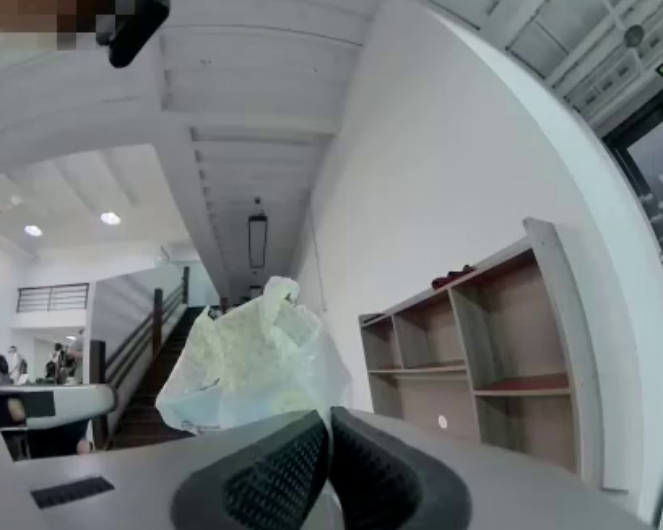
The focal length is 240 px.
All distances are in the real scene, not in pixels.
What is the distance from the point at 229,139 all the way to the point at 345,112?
3.121ft

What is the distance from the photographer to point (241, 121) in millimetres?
1605

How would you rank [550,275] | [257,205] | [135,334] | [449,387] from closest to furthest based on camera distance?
[550,275], [449,387], [257,205], [135,334]

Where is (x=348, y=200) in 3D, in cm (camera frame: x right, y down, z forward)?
(11.5, -43.3, 163.5)

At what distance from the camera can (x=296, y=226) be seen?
10.396 ft

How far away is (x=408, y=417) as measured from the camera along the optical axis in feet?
3.284

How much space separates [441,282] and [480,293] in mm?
126

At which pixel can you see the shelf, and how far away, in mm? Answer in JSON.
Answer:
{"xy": [470, 358], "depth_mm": 582}

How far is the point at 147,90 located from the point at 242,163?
3.360 ft

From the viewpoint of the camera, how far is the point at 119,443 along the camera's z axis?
218.4 centimetres

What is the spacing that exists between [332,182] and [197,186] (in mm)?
1277

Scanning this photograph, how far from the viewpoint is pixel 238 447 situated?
0.210 feet

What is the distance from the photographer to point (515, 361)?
53.3cm

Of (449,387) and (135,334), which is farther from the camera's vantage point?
(135,334)

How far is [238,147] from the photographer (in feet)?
6.369

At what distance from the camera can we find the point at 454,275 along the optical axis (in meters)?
0.672

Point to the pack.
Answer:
[244, 364]

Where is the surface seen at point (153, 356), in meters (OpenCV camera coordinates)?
(-3.480, 1.744, 3.974)

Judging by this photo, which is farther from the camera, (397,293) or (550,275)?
(397,293)
